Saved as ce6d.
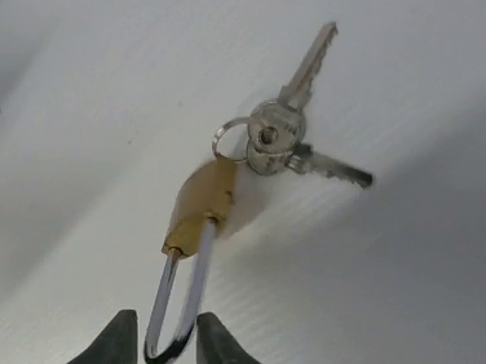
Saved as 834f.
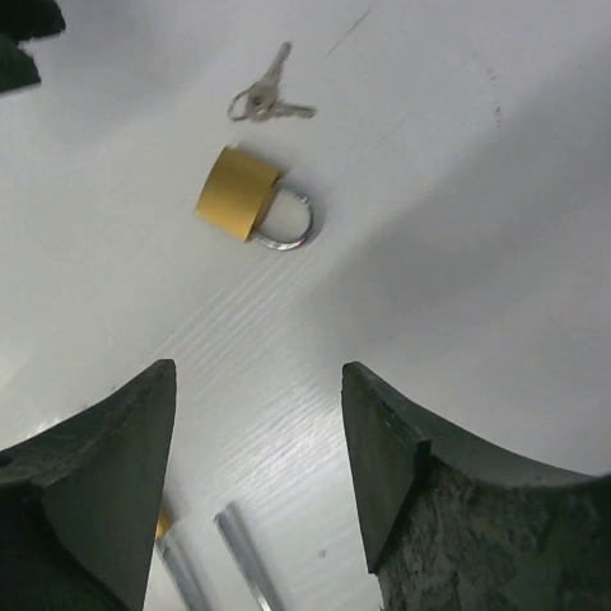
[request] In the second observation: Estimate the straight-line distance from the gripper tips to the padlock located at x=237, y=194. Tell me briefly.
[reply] Something like 112 mm.
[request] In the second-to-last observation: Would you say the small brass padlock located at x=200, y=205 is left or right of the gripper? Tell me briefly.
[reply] Right!
